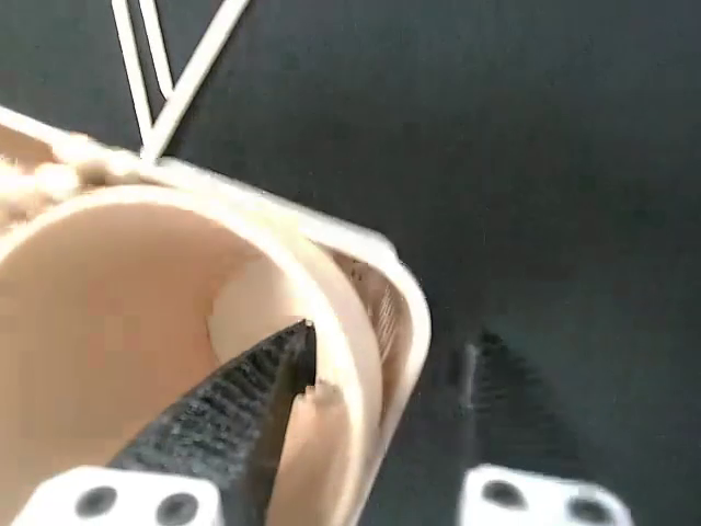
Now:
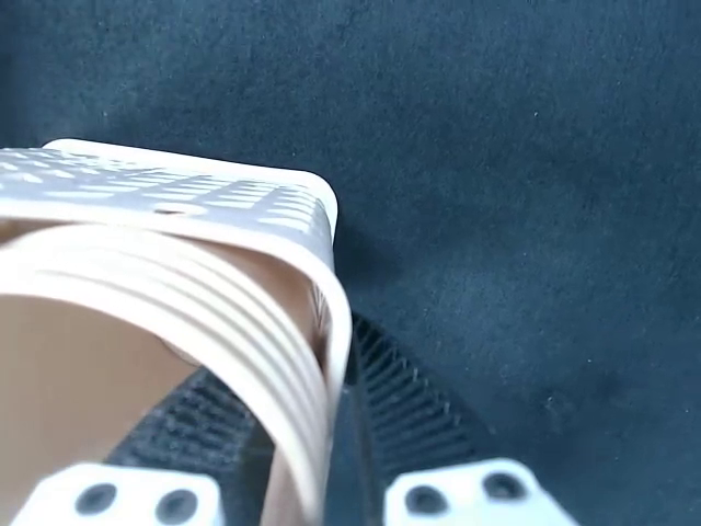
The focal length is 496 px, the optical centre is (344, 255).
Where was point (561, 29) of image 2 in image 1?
out of view
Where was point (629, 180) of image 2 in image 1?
out of view
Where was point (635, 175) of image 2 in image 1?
out of view
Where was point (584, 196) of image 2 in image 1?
out of view
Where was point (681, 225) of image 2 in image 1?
out of view
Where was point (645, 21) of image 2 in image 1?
out of view
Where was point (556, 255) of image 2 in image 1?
out of view
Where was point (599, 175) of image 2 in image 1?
out of view
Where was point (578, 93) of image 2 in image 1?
out of view
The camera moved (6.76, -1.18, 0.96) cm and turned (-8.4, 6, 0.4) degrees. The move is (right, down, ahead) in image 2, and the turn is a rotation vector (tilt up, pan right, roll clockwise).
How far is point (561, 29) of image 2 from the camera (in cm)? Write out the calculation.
In image 1: out of view, so can't triangulate
Depth by eye ≈ 24.9 cm
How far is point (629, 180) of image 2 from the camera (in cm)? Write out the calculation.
In image 1: out of view, so can't triangulate
Depth by eye ≈ 26.6 cm
